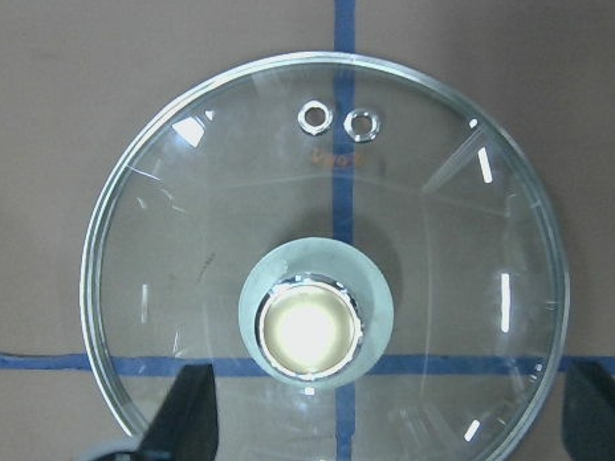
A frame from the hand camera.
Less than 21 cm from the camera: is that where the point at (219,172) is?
no

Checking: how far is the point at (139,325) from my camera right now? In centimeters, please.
Looks like 31.2 cm.

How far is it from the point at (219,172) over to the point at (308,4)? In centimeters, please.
Roughly 8.9 cm.

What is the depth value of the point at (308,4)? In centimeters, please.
Depth: 29.0 cm.

